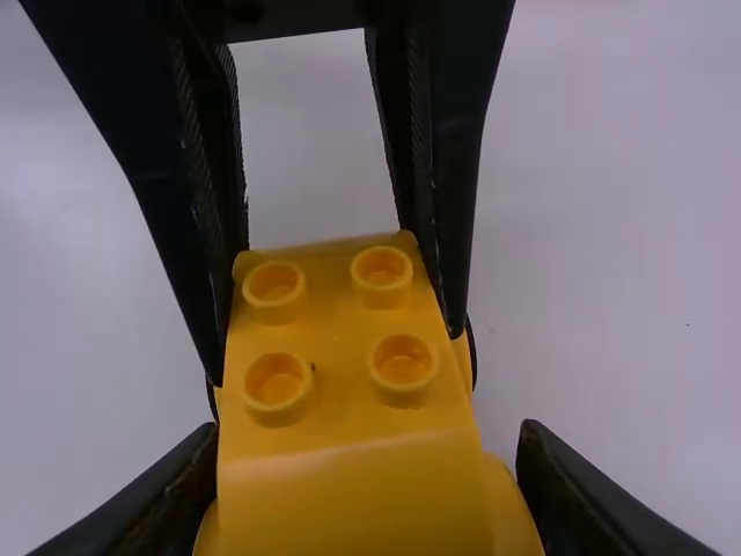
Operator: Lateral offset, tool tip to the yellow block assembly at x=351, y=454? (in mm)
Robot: left 3 mm
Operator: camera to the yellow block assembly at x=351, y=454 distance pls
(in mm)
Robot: 62 mm
